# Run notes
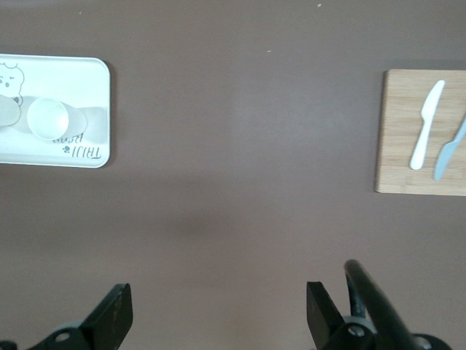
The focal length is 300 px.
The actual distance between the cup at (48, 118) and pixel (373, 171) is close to 645 mm.
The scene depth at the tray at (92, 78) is 605 mm.
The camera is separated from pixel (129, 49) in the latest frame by 598 mm.
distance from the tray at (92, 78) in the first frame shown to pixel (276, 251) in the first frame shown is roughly 518 mm
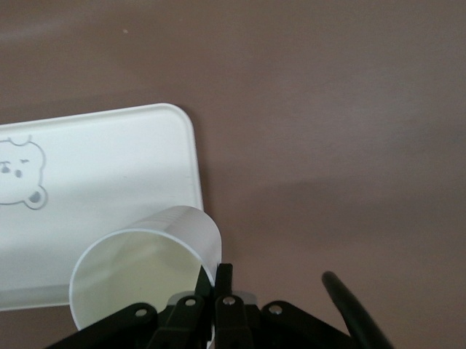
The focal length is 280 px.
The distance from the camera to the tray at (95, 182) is 331 mm.
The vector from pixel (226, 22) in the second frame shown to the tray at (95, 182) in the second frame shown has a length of 237 mm.
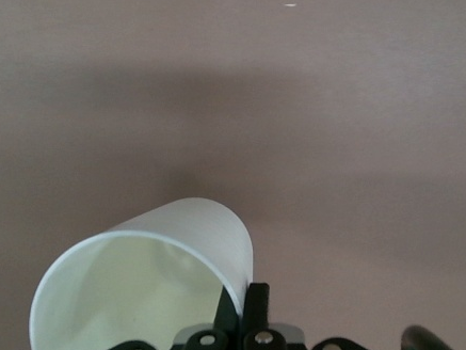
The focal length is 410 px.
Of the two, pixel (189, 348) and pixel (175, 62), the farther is pixel (175, 62).
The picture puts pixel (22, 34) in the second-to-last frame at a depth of 327 mm.
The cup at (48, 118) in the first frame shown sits 570 mm from the camera.
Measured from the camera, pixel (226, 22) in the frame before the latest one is 310 mm away.
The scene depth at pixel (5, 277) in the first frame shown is 666 mm.
